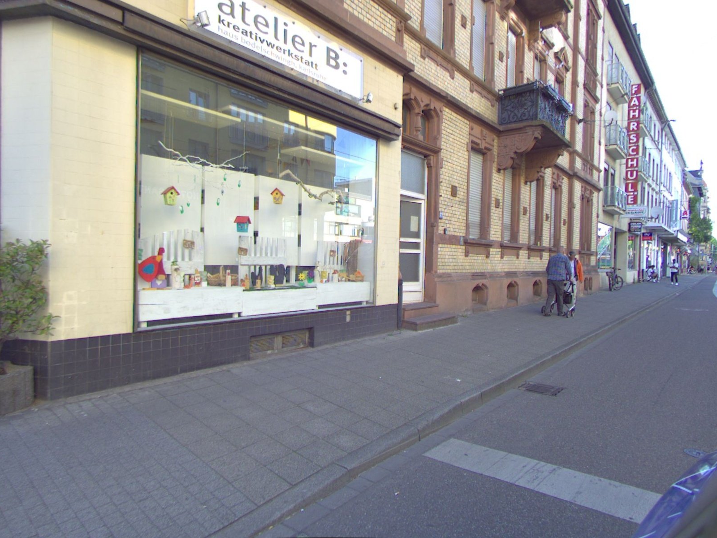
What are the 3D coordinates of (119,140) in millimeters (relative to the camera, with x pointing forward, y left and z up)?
(4134, 2303, 1191)

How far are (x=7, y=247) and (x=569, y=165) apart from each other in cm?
1762

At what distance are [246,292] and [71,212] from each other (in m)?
2.14

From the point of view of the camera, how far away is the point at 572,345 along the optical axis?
26.6 ft

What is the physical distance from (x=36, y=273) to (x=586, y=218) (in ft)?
65.6

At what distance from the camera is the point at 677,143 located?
159 feet

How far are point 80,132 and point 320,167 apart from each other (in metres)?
5.15

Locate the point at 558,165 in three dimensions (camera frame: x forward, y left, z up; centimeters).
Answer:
(1600, -696, 348)

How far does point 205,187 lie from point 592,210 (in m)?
18.9

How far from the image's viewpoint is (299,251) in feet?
23.2

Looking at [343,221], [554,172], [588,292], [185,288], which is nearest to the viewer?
[185,288]

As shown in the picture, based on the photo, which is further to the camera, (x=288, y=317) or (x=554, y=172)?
(x=554, y=172)

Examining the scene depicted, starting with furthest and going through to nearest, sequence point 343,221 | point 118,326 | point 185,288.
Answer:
point 343,221
point 185,288
point 118,326

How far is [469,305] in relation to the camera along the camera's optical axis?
10.5 m

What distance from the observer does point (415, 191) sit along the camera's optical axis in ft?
29.7

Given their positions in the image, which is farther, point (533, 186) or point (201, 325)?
point (533, 186)

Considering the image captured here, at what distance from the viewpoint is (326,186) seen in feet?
24.3

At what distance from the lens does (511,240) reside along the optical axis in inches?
499

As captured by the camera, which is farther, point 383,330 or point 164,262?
point 383,330

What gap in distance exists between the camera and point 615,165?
79.4ft

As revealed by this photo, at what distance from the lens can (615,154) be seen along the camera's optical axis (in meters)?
24.0

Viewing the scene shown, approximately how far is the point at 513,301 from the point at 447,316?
186 inches

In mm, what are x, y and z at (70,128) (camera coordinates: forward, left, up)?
(3776, 2561, 1201)
